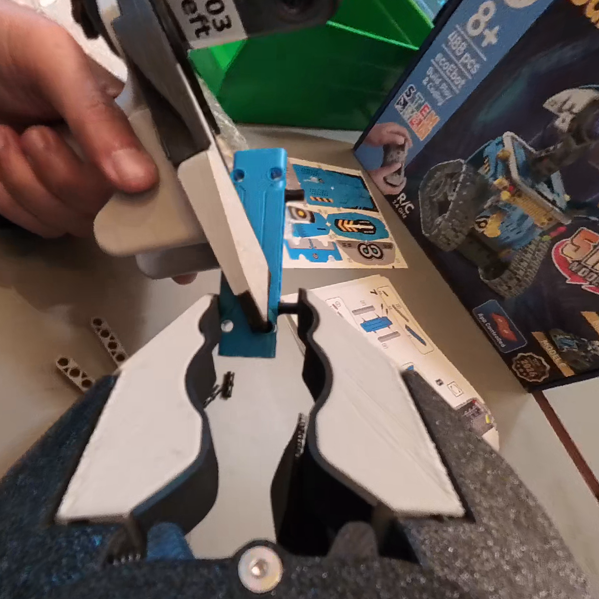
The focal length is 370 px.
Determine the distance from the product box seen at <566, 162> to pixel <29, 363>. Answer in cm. 39.0
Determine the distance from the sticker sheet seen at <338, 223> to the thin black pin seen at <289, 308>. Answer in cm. 23.9
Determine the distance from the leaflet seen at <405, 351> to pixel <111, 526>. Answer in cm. 28.0
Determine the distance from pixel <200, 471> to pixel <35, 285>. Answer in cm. 18.4
